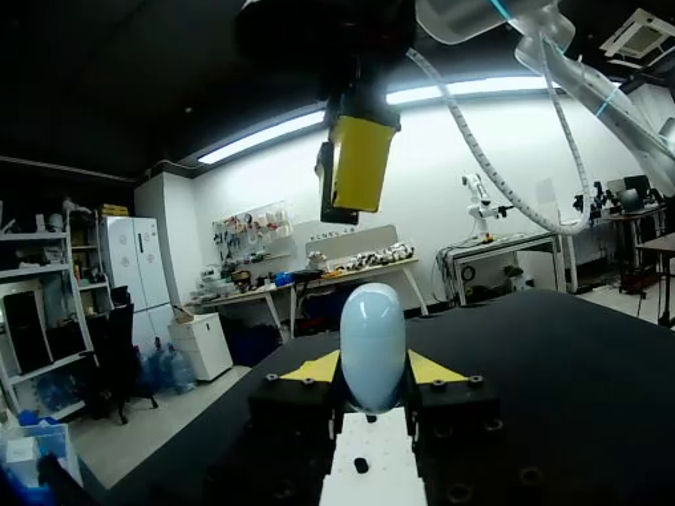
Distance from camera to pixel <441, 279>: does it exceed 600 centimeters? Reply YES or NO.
NO
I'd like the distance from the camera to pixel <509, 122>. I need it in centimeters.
262.5
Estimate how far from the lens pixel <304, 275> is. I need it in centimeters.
269.7
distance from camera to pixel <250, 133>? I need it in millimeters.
2897
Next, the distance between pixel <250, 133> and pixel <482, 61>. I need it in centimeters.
278.4
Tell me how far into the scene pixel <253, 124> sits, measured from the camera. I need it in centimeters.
300.2
